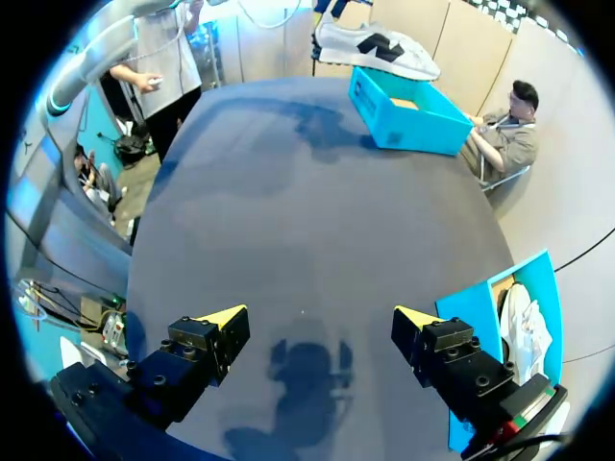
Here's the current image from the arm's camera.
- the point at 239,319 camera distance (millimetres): 93
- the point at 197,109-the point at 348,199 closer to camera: point at 348,199
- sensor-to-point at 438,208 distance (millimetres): 425
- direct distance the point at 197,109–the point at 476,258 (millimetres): 1058
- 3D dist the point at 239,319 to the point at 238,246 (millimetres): 283
